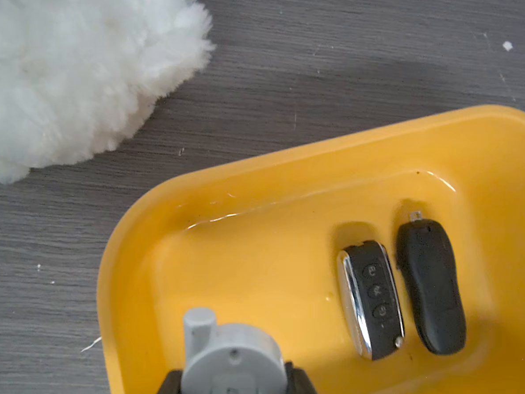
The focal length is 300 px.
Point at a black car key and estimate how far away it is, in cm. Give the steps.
Location: (365, 276)
Edge pixels: (344, 306), (396, 295)
Size in the image = sqrt((396 - 344)**2 + (306 - 295)**2) = 53 px
True size ~ 3.3 cm
Depth = focal length * true size / size in the image = 300 * 3.3 / 53 = 18.7 cm
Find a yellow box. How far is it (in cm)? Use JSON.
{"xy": [229, 241], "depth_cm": 19.1}
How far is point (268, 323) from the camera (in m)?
0.189
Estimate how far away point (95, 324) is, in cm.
18.9
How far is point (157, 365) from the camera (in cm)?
16.4
